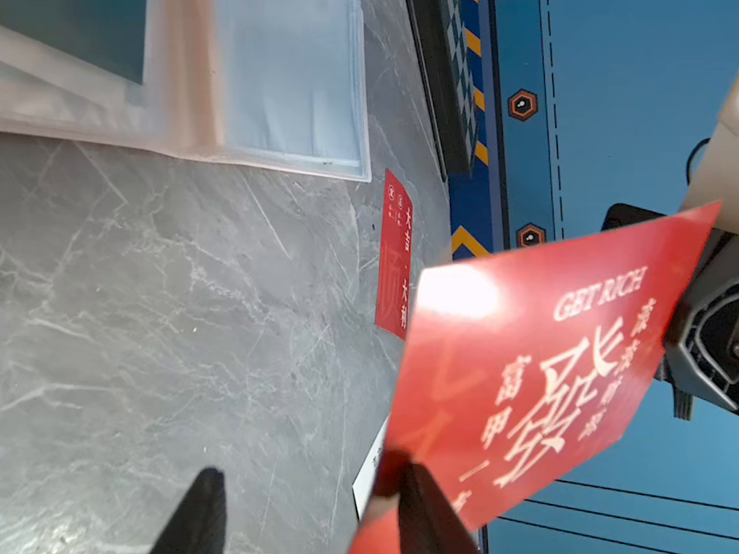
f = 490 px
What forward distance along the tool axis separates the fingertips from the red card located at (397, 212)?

approx. 375 mm

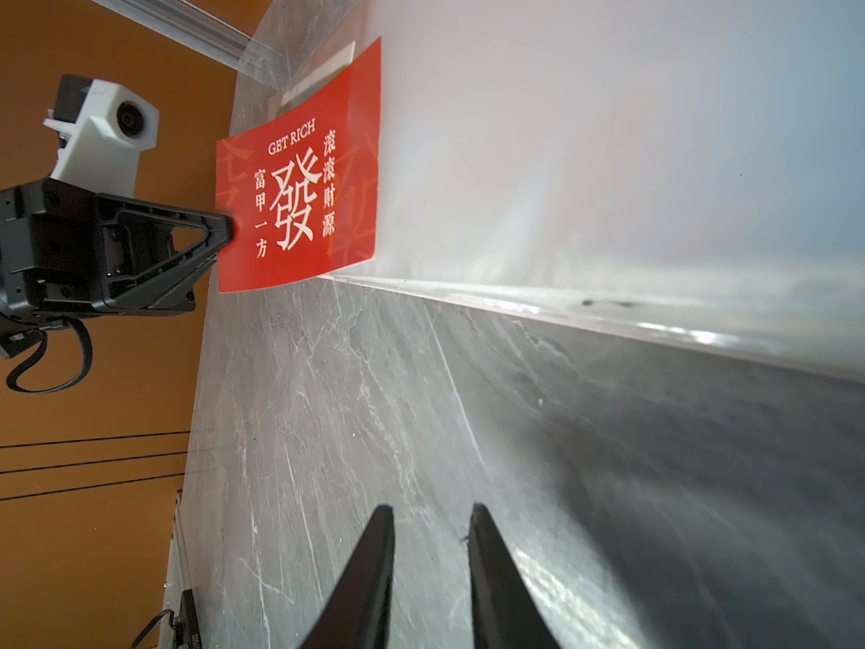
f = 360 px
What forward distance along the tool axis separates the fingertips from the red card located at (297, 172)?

approx. 156 mm

